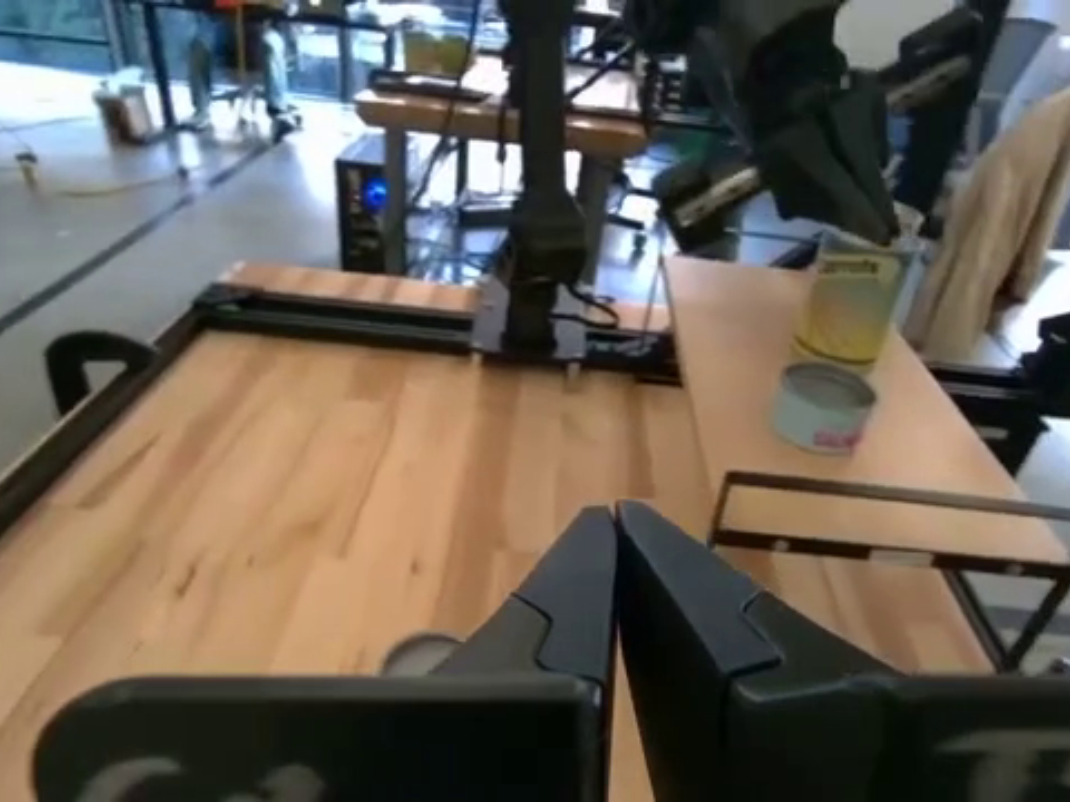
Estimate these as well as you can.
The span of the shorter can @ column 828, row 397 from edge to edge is 5.6 cm.
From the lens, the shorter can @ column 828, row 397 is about 44.9 cm away.
